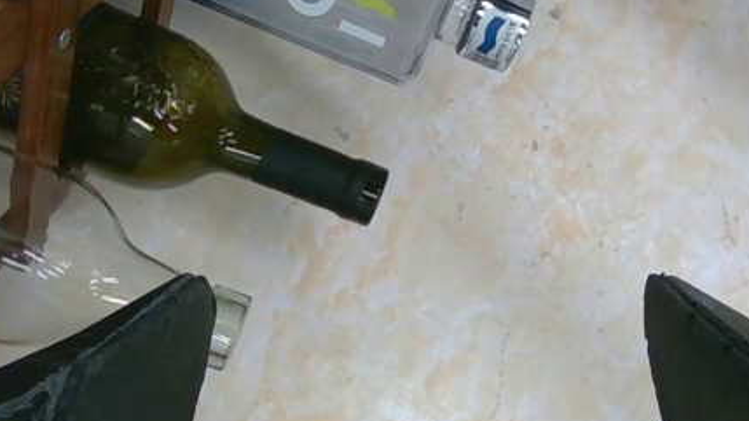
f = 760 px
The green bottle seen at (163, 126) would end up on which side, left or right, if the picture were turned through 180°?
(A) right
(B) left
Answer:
A
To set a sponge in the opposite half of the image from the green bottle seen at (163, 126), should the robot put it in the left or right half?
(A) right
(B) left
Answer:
A
